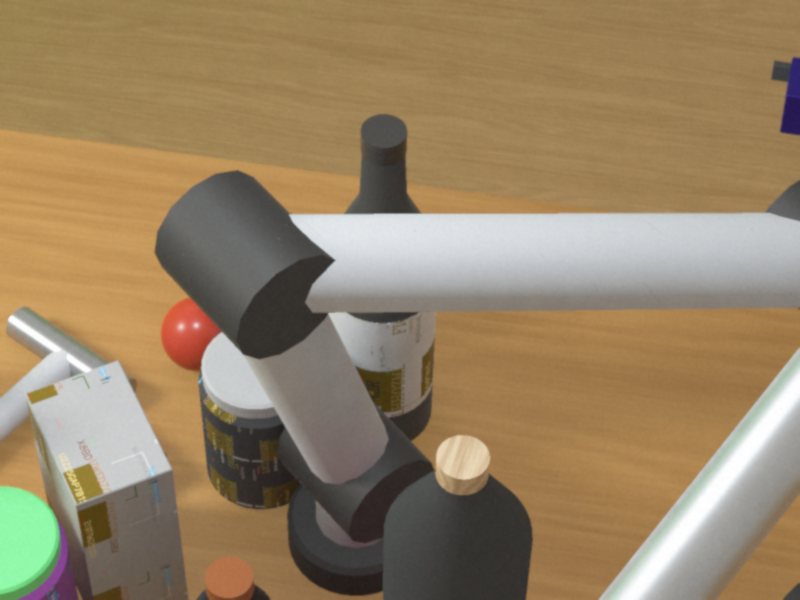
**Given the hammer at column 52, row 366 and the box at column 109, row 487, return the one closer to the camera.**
the box

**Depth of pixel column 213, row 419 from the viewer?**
1.47 m

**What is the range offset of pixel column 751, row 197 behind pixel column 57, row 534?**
1.54 m

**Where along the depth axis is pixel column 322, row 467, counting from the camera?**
1.40 m

